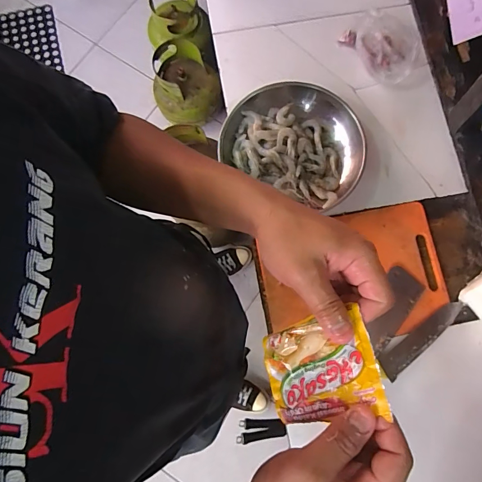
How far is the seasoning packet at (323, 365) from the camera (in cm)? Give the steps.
Edge pixels: (355, 303), (387, 421)
True size: about 9.4 cm
Size in the image = sqrt((387 - 355)^2 + (421 - 303)^2) = 122 px
Focal length: about 370 px
Distance from the camera = focal length * true size / size in the image = 370 * 9.4 / 122 = 28.5 cm
